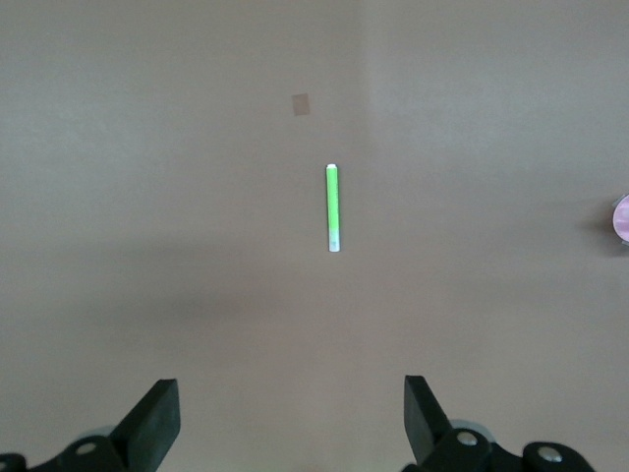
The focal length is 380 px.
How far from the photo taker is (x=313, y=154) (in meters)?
0.572

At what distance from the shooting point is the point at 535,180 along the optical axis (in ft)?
1.905

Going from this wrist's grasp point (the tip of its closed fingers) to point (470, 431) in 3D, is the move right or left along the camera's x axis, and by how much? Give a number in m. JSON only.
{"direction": "right", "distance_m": 0.055}

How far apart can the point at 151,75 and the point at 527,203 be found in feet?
1.955

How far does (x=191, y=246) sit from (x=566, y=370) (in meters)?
0.652

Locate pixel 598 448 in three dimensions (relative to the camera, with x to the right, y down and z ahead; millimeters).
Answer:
(489, 363, 660)

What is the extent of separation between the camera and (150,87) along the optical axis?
0.553 meters

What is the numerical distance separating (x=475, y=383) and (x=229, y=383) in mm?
413

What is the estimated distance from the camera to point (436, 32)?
1.781 feet

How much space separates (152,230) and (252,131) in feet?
0.714

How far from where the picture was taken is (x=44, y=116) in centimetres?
55.9

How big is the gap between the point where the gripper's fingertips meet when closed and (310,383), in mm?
503

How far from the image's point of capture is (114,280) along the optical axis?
0.603 meters

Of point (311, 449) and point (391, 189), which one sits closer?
point (391, 189)

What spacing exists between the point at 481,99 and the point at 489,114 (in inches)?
1.01

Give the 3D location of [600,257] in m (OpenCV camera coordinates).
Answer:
(0.450, 0.027, 0.601)

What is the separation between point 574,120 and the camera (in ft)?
1.855

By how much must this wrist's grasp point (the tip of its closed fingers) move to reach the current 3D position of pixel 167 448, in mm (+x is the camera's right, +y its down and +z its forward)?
(-44, 13, -29)

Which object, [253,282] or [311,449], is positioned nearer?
[253,282]

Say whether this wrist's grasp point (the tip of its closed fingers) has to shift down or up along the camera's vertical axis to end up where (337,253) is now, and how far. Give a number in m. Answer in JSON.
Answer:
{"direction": "up", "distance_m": 0.042}

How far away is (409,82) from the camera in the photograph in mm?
554

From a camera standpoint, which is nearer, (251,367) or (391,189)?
(391,189)

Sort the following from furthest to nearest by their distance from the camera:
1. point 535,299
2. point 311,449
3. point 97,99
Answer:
point 311,449 > point 535,299 > point 97,99

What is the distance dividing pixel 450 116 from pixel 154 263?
506 mm

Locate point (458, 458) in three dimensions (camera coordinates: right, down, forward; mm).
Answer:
(36, 55, 96)

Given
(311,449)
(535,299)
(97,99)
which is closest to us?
(97,99)

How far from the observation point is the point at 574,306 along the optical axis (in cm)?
61.5
